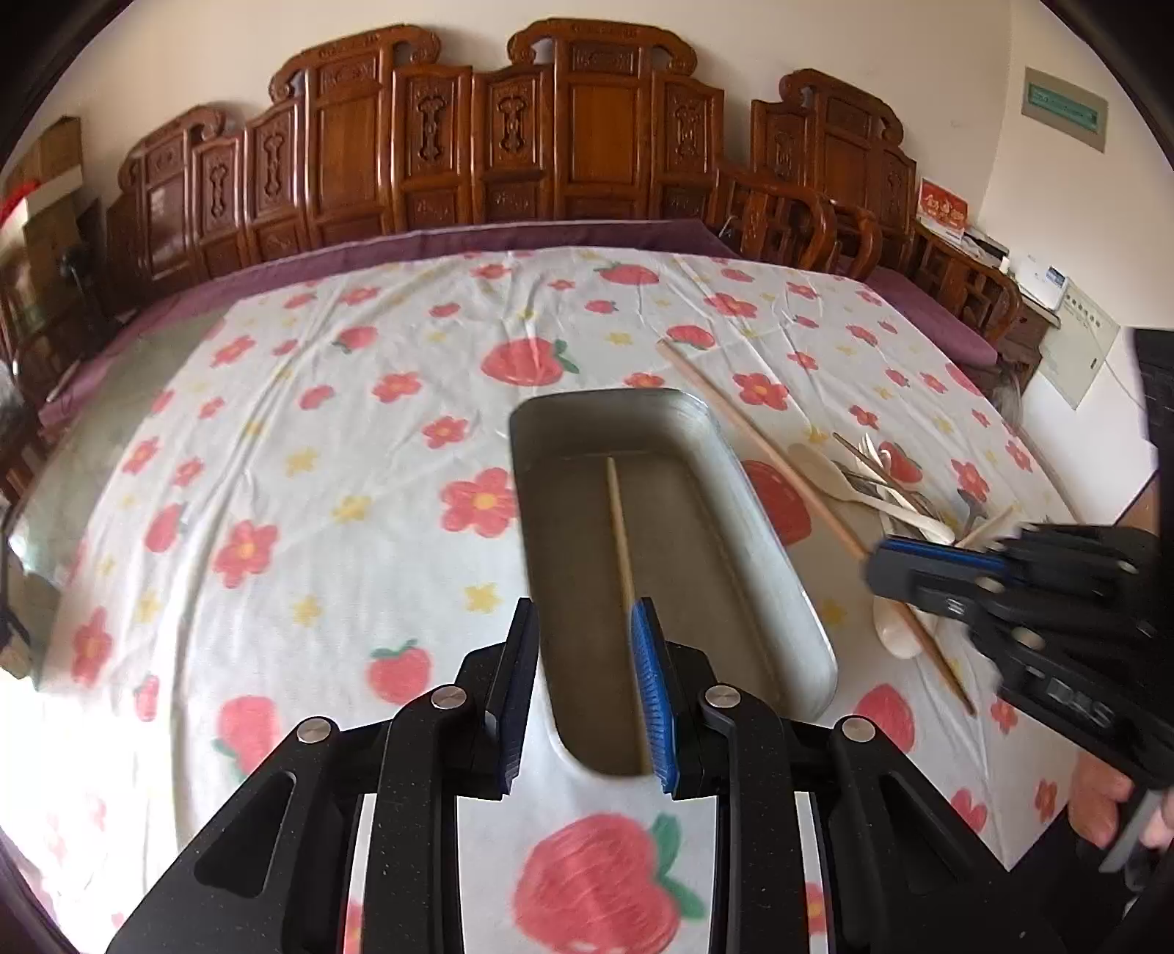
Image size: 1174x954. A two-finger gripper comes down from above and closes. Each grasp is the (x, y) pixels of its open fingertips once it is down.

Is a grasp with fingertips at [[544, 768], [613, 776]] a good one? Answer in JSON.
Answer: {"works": false, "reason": "finger_hits_object"}

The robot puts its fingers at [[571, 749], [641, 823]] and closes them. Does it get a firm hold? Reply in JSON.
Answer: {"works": false, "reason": "finger_hits_object"}

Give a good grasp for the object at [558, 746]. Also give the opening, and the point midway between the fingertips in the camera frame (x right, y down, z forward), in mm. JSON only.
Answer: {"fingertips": [[559, 800], [597, 746]], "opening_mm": 28, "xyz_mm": [-3, 110, 159]}

